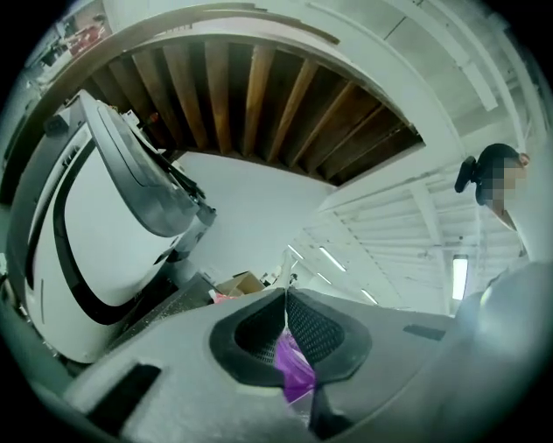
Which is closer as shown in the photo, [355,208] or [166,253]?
[166,253]

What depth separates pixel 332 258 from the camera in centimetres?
360.7

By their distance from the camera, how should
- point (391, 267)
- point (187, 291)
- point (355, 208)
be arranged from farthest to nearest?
point (391, 267) → point (355, 208) → point (187, 291)

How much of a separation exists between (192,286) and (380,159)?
1.788 m

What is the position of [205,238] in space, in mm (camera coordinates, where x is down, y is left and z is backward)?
(187, 785, -1356)

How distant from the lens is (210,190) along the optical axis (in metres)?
1.405

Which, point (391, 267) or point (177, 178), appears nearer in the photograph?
point (177, 178)

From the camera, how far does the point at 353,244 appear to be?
276.8cm

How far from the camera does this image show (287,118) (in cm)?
91.6

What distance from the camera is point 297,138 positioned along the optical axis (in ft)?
3.709

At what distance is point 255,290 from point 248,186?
43.96 inches

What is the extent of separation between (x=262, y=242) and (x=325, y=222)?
79.76 inches

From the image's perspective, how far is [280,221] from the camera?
1.602 meters

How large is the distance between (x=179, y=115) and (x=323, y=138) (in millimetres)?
1411

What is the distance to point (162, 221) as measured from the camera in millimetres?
297

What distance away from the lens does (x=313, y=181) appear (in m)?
1.742

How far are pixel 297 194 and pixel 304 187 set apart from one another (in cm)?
13.8

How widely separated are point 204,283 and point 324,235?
3.457 metres

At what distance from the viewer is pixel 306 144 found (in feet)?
3.847

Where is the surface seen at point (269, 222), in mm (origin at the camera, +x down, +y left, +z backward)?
(16, 88, -1557)

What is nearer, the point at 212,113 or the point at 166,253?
the point at 166,253

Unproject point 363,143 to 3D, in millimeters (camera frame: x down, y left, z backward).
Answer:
(-726, -794, -975)

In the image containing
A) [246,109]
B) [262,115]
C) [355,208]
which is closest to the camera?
[246,109]
